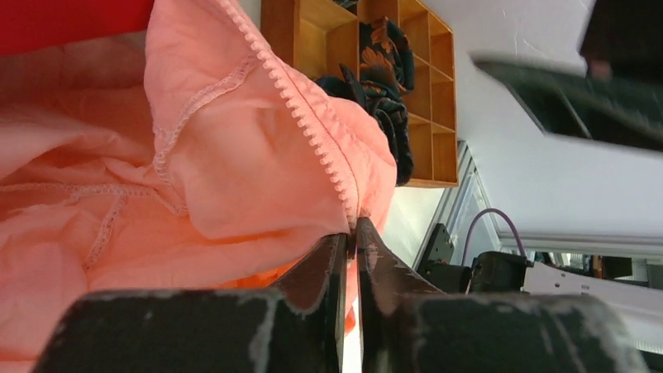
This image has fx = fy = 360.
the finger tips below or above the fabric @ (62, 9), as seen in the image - Below.
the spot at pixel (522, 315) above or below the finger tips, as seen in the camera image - Below.
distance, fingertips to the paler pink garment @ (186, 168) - 74 mm.
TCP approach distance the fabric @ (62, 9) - 51 mm.
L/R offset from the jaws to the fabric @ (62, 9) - Left by 107 mm.
